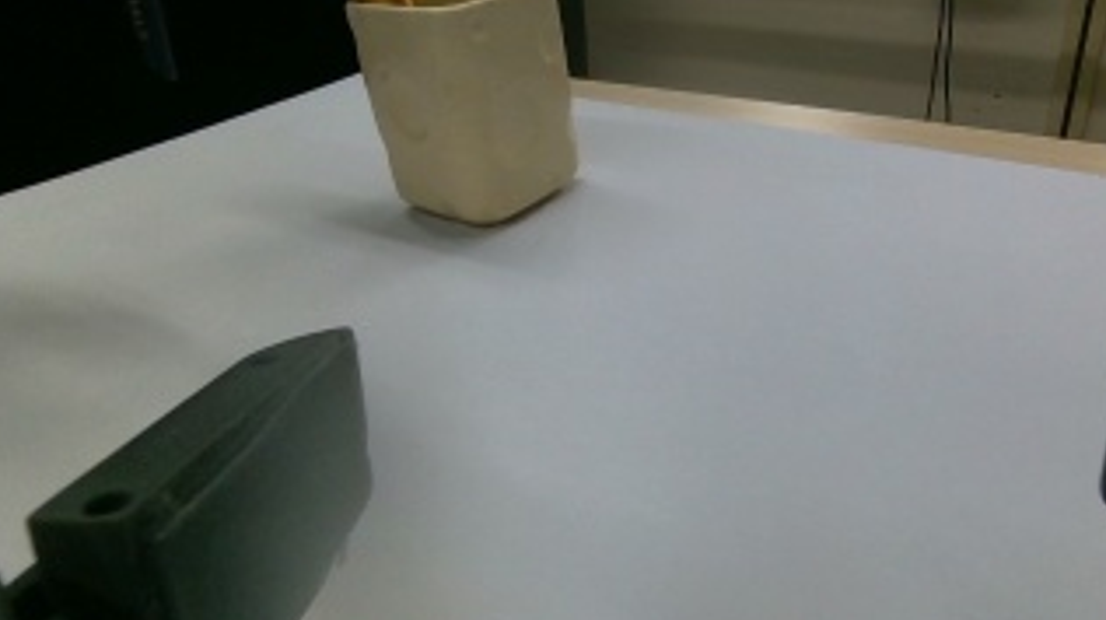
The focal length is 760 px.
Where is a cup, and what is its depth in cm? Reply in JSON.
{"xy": [460, 54], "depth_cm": 33.6}
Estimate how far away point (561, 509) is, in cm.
22.3
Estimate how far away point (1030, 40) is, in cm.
131.7
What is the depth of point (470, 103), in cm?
34.8
